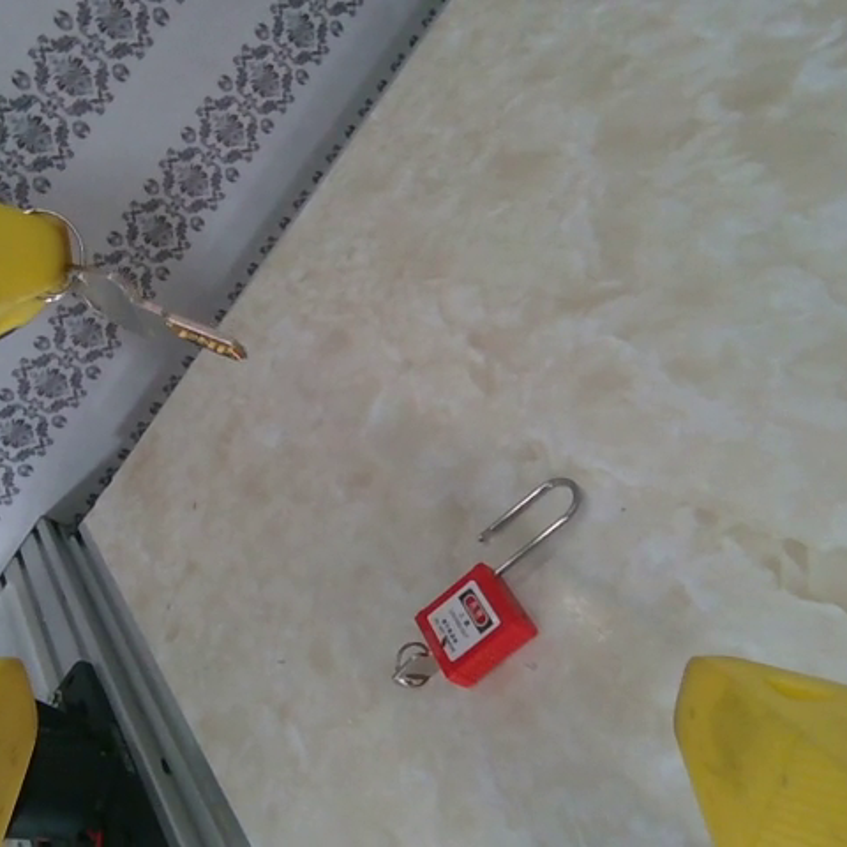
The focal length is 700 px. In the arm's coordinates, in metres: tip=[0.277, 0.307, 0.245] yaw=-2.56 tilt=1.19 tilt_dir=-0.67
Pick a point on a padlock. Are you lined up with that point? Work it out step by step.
Padlock: pixel (475, 625)
Spot straight below the gripper: (764, 833)
Error right in the picture ≈ -0.092 m
Error up in the picture ≈ 0.090 m
Picture right, in the arm's axes = (cos(yaw), sin(yaw)) = (cos(-2.56), sin(-2.56)) = (-0.836, -0.549)
Picture up, in the arm's axes = (-sin(yaw), cos(yaw)) = (0.549, -0.836)
Move = error right × picture right + error up × picture up = -0.092 × (-0.836, -0.549) + 0.090 × (0.549, -0.836) = (0.126, -0.025) m
Target = tip + move = (0.277, 0.307) + (0.126, -0.025) = (0.403, 0.282) m
Length of the move = √(0.126² + (-0.025)²) = 0.128 m
Lined up (within 0.02 m)? 0.128 ≥ 0.02, so no
